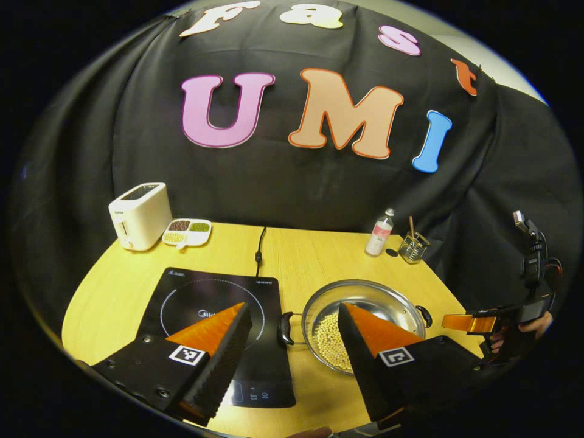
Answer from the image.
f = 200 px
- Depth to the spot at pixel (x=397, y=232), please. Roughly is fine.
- Roughly 77 cm
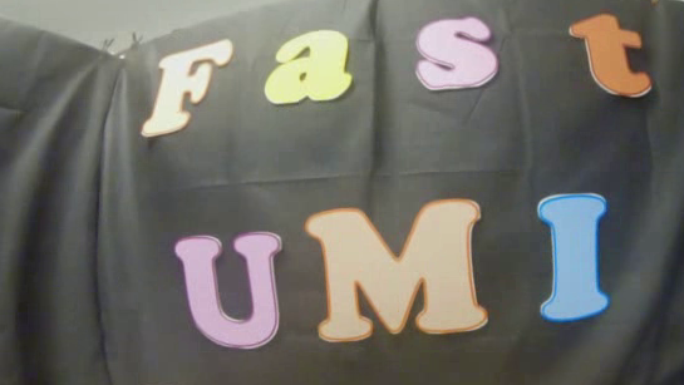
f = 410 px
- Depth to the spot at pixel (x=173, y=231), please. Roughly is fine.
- Roughly 99 cm
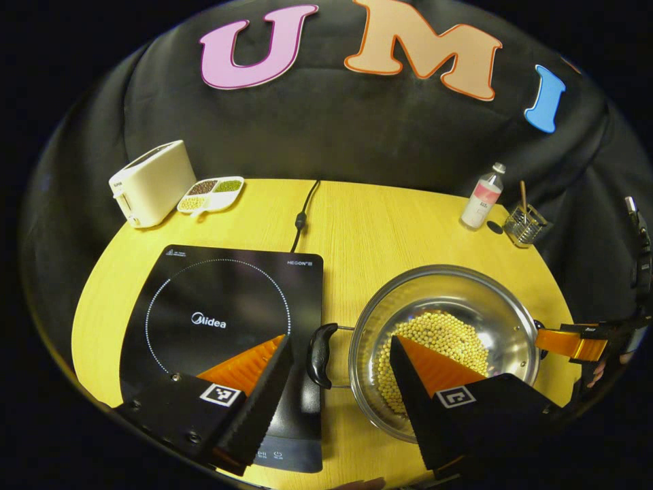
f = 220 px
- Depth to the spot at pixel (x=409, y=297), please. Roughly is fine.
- Roughly 24 cm
